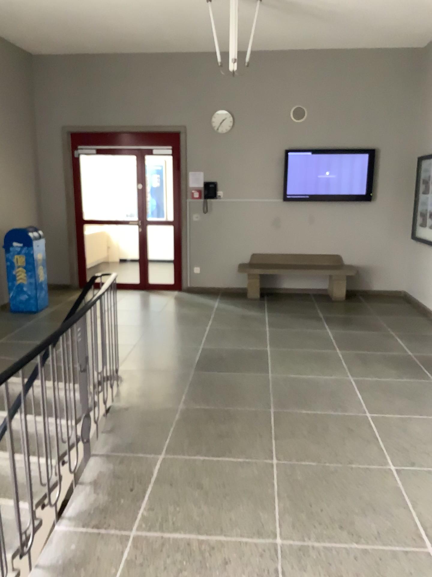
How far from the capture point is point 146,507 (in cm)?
247

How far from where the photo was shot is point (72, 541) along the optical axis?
2219 millimetres

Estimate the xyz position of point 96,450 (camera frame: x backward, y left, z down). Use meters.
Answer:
(-2.98, 0.73, 1.04)

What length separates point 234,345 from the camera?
16.3 feet

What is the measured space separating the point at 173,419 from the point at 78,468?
2.71ft

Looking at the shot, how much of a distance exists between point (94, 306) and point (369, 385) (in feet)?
7.55

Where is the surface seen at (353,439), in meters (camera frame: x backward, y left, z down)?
(-3.12, -0.89, 1.02)

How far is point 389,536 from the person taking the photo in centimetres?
227

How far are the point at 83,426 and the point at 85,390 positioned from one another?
21 centimetres

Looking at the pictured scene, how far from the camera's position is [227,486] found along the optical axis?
2635mm

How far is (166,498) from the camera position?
2539mm

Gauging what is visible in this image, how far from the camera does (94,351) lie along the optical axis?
3365 millimetres

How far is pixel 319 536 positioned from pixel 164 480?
2.92 feet

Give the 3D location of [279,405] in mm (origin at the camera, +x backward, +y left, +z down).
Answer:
(-3607, -478, 922)

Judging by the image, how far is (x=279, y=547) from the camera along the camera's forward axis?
86.4 inches

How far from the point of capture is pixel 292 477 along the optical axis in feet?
8.91

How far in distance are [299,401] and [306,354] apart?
1038mm
